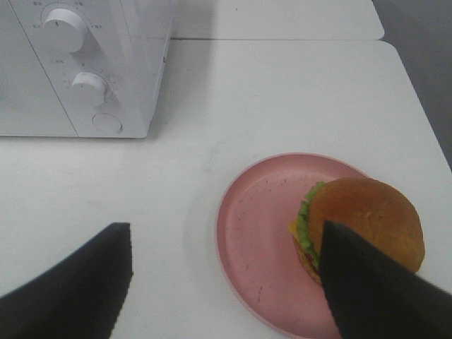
- Left or right: which way must the jaws travel to line up with the pink plate at (258,226)?
= right
- teleop check: sideways distance from claw to the microwave at (106,78), in millimetres? Leave out the unit. Use signs: + is right.
= -126
- fingertips to the microwave at (106,78), forward component along the gripper's pointing direction only, in millimetres? Leave out the unit.
= 301
- How far forward of the tool tip is the burger at (364,212), along the tool axis, in millimetres? Leave out the unit.
= 164
- How far should you strafe to line up with the burger at (364,212), in millimetres? Leave out the unit. Use signs: + is right.
= +123
